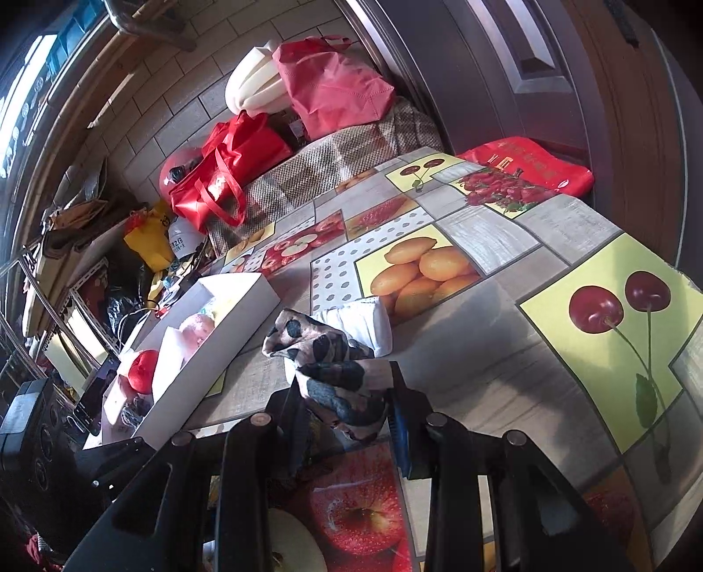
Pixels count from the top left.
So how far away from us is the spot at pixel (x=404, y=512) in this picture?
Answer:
97 millimetres
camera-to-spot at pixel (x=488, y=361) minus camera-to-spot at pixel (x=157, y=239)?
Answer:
-707 millimetres
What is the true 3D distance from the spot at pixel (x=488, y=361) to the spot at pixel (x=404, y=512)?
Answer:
93 millimetres
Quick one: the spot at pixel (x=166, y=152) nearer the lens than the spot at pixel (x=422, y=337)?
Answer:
no
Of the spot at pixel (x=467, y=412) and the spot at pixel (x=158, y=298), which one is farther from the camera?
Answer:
the spot at pixel (x=158, y=298)
